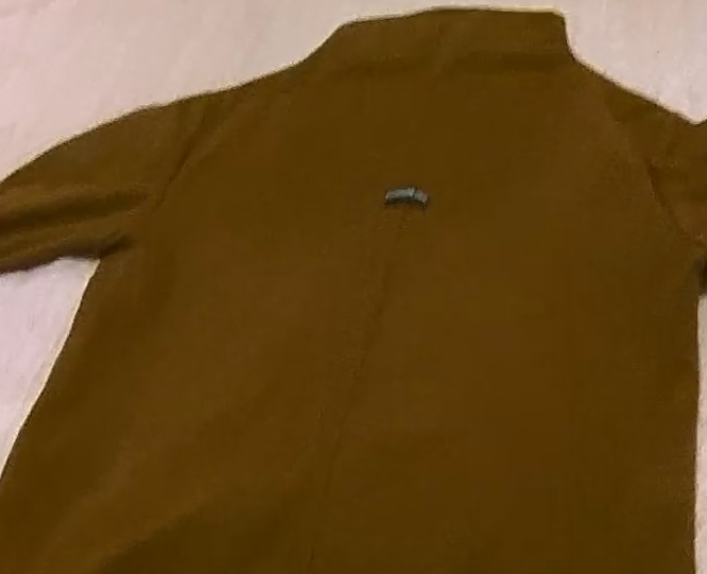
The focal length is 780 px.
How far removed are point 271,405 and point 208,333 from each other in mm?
72

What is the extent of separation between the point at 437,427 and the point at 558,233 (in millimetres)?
158

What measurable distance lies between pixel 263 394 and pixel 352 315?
0.074m

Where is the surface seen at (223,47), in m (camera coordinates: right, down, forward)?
(-0.115, -0.212, 0.674)

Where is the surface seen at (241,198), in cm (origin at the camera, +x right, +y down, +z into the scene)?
(-8.0, -6.4, 56.8)

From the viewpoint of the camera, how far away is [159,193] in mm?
586

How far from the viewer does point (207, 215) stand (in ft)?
1.854

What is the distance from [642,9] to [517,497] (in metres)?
0.448

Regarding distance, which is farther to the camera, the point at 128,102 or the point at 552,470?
the point at 128,102

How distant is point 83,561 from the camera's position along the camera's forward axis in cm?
41.5

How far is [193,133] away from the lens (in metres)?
0.614

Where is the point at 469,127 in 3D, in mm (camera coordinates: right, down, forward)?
(82, -117, 571)

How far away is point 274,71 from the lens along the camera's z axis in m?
0.644

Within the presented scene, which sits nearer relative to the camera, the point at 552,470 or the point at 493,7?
the point at 552,470

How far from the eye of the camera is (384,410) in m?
0.453

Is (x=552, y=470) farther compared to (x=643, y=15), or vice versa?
(x=643, y=15)

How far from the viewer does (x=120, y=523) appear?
0.429m

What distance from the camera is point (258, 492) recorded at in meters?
0.431

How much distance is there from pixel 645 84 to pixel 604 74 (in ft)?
0.109

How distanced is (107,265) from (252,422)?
18.0 centimetres

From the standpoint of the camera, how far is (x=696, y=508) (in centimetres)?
38.9
